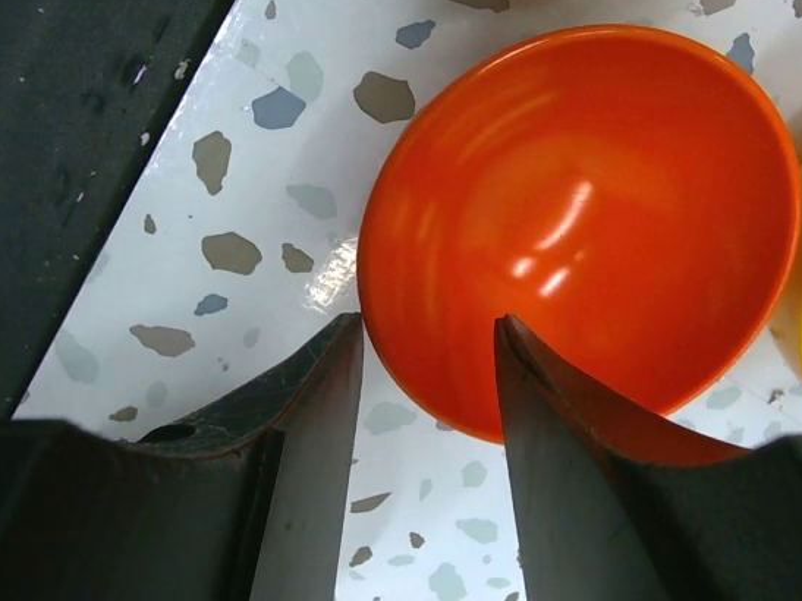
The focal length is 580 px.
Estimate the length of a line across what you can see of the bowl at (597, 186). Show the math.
Actual size ≈ 10.9 cm
Opposite edges: (357, 265), (800, 190)
Apparent size = sqrt((800 - 357)^2 + (265 - 190)^2) = 449 px
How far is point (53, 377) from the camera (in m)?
0.197
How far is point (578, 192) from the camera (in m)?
0.169
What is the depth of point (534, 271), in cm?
17.6
